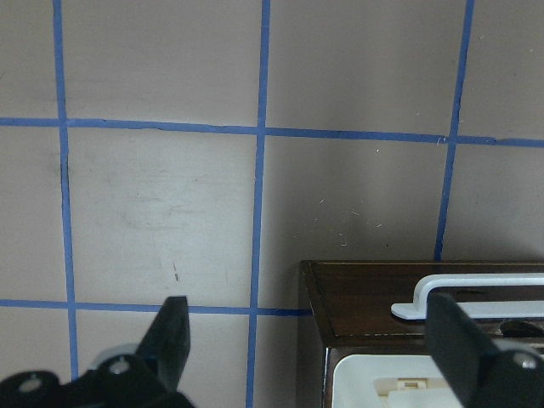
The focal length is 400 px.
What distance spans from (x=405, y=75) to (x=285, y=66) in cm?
14.7

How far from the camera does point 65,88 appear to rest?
18.56 inches

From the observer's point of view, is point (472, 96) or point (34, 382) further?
point (472, 96)

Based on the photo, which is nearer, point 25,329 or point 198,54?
point 198,54

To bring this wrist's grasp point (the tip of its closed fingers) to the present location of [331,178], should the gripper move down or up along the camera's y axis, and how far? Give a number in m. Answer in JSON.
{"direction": "up", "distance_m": 0.069}

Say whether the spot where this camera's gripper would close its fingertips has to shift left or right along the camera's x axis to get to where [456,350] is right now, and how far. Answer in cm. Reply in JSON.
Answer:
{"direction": "right", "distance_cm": 4.1}

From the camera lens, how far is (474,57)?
0.480m

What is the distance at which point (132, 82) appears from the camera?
473 millimetres

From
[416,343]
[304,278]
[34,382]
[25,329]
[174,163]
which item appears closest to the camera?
[34,382]

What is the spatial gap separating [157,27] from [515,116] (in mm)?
448

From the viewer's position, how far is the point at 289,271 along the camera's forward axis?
1.705 ft

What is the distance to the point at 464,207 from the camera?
1.684ft

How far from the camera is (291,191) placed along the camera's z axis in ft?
1.646

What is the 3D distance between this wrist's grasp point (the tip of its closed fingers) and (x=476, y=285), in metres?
0.298

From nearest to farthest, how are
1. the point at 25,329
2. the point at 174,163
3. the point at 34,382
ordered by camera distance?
1. the point at 34,382
2. the point at 174,163
3. the point at 25,329

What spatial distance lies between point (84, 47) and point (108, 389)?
47.5 cm

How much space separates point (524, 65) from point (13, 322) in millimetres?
728

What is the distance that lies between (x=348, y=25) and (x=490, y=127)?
21.7cm

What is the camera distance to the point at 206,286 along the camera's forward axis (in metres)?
0.520

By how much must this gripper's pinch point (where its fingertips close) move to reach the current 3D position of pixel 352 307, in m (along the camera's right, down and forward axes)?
(0.060, 0.063, 0.226)

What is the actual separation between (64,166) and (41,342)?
241mm

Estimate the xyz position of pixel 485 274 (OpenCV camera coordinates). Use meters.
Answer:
(0.205, 0.072, 0.394)

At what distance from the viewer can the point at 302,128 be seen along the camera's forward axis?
1.604ft

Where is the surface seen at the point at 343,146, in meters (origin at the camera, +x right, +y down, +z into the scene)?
(0.080, -0.070, 0.494)

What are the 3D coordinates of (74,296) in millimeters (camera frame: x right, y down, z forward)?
(-266, 122, 517)

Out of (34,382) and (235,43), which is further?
(235,43)

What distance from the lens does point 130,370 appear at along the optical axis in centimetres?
9.7
